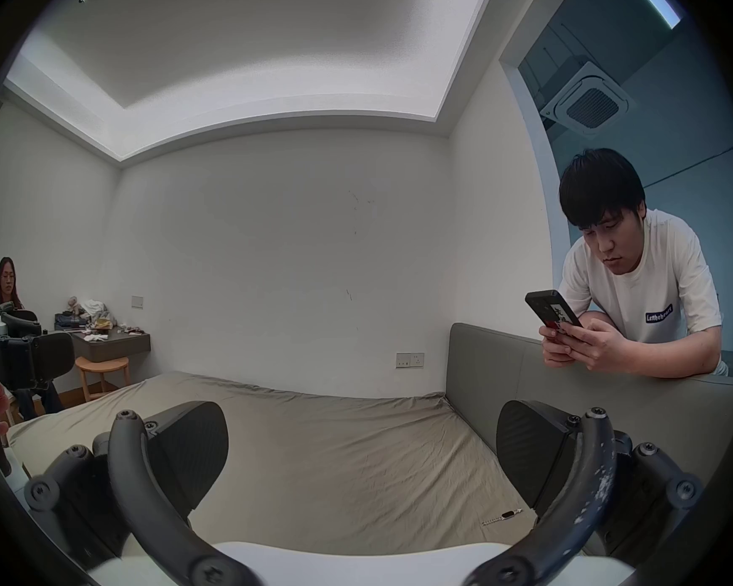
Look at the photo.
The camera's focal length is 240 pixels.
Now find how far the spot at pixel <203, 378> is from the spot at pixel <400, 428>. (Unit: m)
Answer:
1.35
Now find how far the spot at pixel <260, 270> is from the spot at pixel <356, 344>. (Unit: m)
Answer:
0.77
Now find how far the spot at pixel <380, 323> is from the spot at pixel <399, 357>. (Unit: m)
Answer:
0.25
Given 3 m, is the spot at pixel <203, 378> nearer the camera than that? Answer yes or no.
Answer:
Yes
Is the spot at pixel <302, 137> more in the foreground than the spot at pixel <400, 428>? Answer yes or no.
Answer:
No
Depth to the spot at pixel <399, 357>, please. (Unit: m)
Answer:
1.45
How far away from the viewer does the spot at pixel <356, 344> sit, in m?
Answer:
1.44
